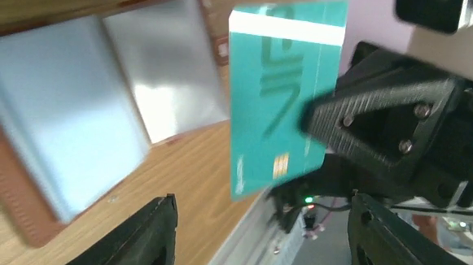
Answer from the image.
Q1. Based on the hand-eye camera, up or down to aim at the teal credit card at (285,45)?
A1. Up, as the camera sees it.

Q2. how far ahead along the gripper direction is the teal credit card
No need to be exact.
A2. Close to 0.05 m.

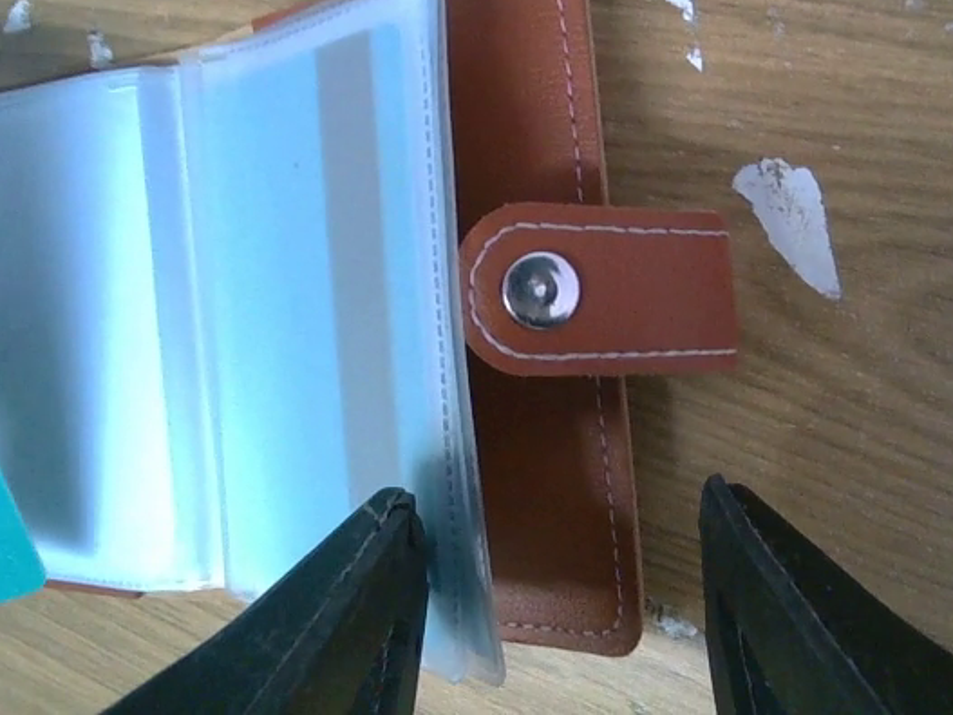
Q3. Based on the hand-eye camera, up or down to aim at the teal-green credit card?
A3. Down, as the camera sees it.

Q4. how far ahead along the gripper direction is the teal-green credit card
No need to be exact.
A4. Close to 0.02 m.

